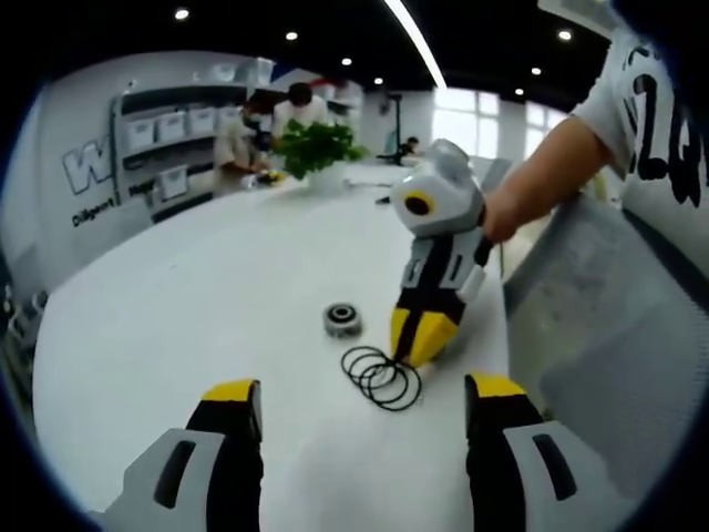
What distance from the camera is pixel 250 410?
2.96 inches

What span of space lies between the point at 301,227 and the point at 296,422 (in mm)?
445

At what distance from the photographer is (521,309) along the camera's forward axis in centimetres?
28.3

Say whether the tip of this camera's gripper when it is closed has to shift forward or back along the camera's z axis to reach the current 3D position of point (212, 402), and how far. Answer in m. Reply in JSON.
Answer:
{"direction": "back", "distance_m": 0.042}

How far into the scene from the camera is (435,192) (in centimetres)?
18.6

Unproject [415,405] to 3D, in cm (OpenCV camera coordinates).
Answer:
(4.7, 11.1, 17.2)

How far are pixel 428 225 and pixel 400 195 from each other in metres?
0.039

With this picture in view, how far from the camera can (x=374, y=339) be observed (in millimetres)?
241

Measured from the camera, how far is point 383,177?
121.2 cm

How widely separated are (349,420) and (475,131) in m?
4.896

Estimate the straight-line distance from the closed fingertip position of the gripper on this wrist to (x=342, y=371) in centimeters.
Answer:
9.8

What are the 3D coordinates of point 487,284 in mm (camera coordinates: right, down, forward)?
(197, 18, 325)

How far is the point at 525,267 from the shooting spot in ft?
0.961

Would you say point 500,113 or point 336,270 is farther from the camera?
point 500,113

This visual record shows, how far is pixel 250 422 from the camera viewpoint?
7.1 centimetres

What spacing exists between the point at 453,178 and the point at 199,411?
0.234m

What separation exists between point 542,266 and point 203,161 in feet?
9.599

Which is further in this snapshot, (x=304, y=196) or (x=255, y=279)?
(x=304, y=196)

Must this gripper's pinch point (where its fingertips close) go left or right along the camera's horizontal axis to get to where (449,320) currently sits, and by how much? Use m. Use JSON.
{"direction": "right", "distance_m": 0.068}

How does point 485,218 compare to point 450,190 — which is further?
point 485,218

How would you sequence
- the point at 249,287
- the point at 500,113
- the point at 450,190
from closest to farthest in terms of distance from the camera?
the point at 450,190 → the point at 249,287 → the point at 500,113

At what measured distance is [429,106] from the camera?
3631 mm

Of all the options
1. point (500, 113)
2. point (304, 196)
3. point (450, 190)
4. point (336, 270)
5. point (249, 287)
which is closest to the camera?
point (450, 190)

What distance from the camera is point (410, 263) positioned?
245 millimetres

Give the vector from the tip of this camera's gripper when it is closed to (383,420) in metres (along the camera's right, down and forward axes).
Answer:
(0.016, 0.060, 0.046)

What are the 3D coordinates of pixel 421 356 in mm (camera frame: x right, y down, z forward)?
(49, 67, 175)

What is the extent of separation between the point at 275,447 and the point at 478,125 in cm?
499.2
